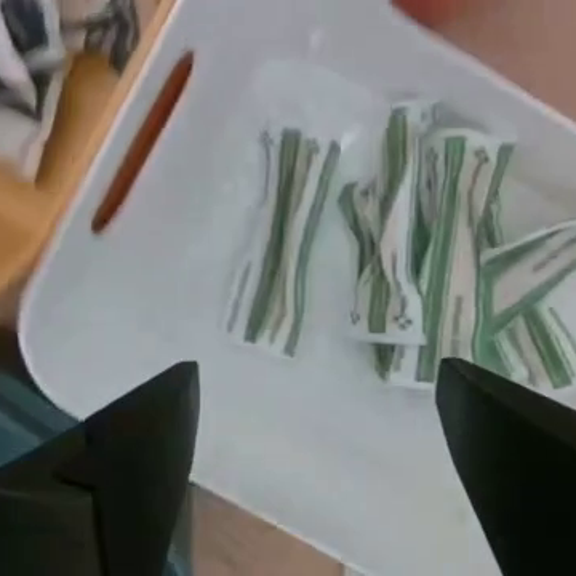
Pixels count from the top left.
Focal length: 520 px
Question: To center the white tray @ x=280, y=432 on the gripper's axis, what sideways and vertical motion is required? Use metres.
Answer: 0.005 left; 0.074 down

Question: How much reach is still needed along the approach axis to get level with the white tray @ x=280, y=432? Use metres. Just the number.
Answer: 0.083

